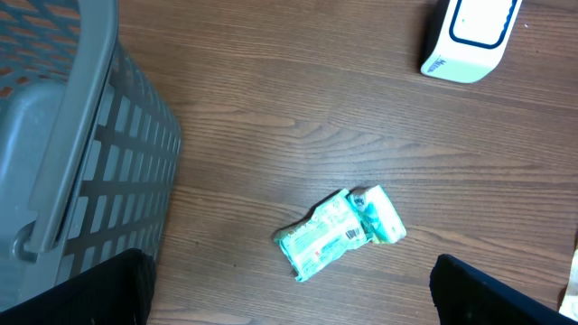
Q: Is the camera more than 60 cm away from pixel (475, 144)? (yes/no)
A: no
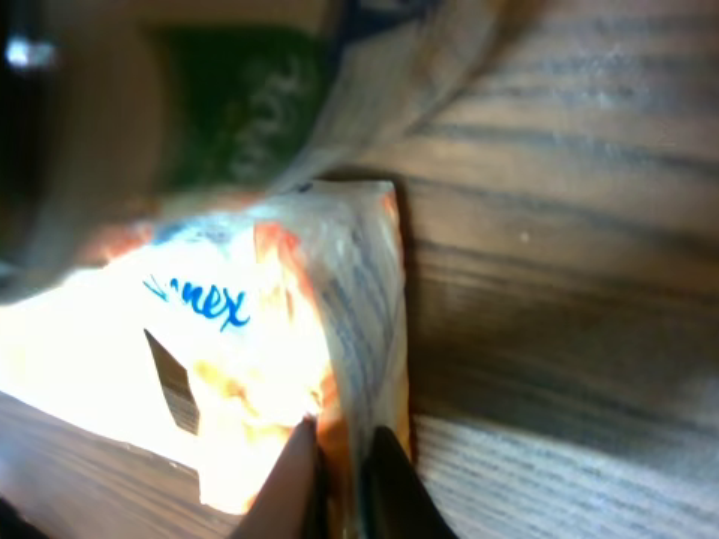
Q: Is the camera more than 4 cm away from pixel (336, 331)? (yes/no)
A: yes
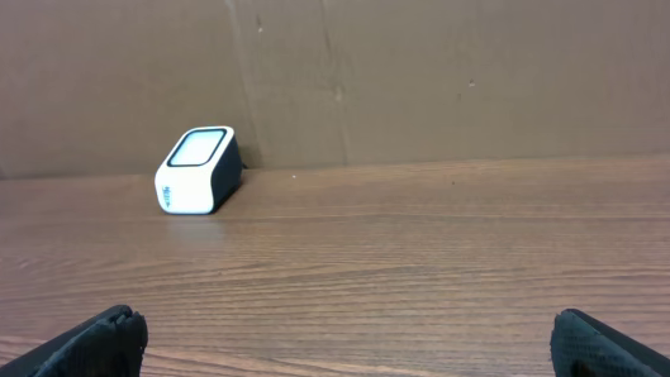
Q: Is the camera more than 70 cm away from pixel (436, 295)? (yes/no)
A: no
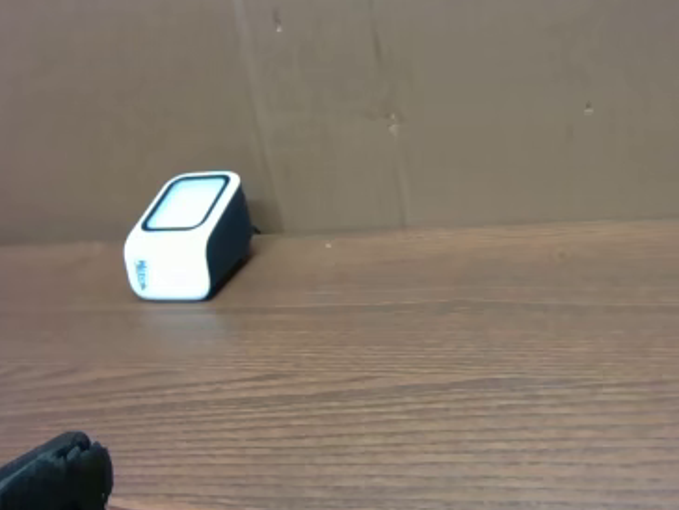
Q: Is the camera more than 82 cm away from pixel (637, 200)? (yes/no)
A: no
